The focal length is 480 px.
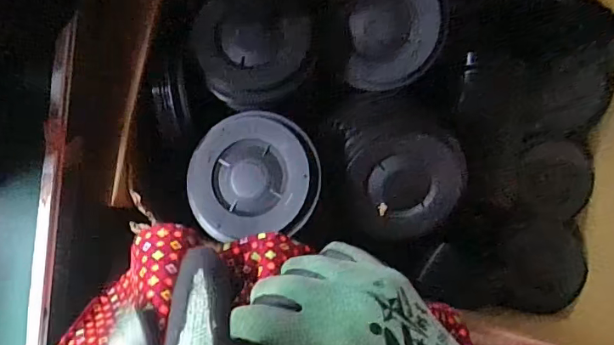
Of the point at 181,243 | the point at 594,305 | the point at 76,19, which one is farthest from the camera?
the point at 594,305

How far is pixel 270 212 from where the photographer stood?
41.7cm

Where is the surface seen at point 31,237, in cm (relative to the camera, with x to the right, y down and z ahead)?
(-21.4, 5.0, 34.9)

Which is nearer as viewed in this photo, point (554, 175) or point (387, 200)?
point (387, 200)

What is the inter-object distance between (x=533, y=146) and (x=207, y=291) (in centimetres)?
65.9

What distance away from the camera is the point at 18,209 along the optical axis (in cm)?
34.9

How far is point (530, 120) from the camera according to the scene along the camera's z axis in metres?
0.714

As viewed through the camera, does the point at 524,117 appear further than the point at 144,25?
Yes

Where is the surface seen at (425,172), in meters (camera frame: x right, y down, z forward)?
(0.109, 0.000, 0.464)

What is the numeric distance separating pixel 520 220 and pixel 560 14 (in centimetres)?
28.3

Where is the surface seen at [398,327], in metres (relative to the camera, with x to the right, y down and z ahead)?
(0.038, 0.066, 0.207)

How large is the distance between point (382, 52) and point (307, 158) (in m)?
0.141

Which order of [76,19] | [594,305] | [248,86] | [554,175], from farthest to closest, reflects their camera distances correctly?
[554,175] > [594,305] > [248,86] > [76,19]

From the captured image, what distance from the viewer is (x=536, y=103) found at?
708mm

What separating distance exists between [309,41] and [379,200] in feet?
0.538

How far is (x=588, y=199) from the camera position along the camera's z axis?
729mm

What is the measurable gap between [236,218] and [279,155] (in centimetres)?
6.8

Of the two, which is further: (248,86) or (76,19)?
(248,86)

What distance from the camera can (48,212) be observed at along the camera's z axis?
35.3 centimetres

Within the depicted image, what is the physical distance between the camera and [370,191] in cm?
46.5

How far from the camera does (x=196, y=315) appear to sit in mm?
159

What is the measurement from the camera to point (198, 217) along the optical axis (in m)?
0.427

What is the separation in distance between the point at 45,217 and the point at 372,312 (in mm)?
275
